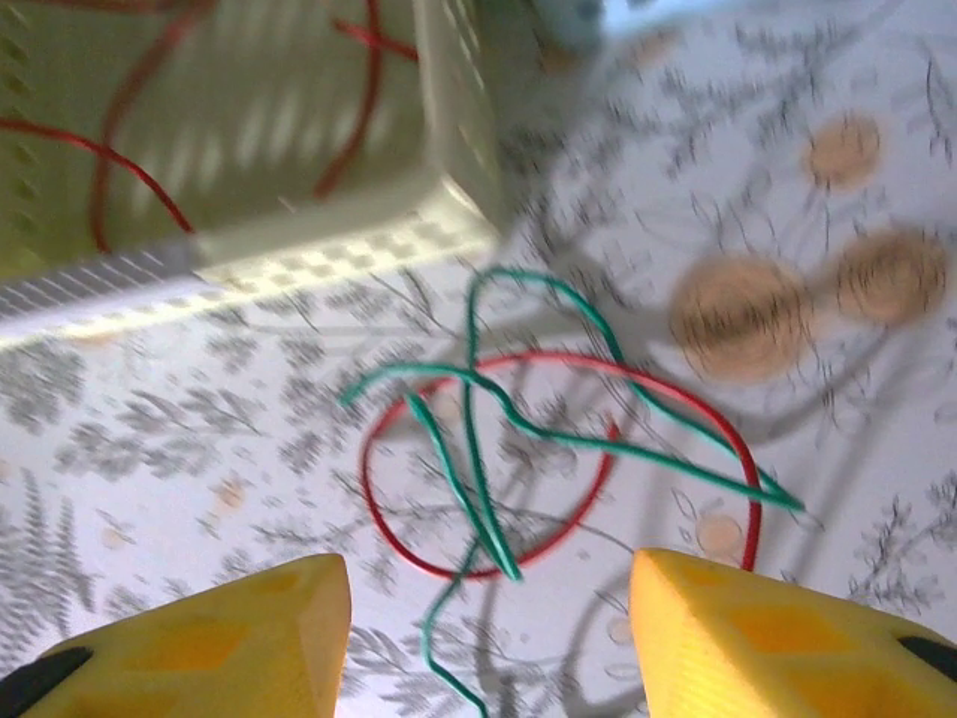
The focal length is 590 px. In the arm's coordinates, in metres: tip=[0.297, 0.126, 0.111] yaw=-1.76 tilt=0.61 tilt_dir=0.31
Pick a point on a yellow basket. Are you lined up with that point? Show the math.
Yellow basket: pixel (247, 111)
Going straight down, the gripper lands at: (583, 495)
Gap right in the picture ≈ -0.125 m
Gap up in the picture ≈ 0.145 m
Picture right, in the arm's axes = (cos(yaw), sin(yaw)) = (cos(-1.76), sin(-1.76)) = (-0.188, -0.982)
Picture up, in the arm's axes = (-sin(yaw), cos(yaw)) = (0.982, -0.188)
Move = gap right × picture right + gap up × picture up = -0.125 × (-0.188, -0.982) + 0.145 × (0.982, -0.188) = (0.166, 0.095) m
New position = tip + move = (0.297, 0.126) + (0.166, 0.095) = (0.463, 0.221) m
Distance to move = √(0.166² + 0.095²) = 0.191 m
Lined up (within 0.02 m)? 0.191 ≥ 0.02, so no
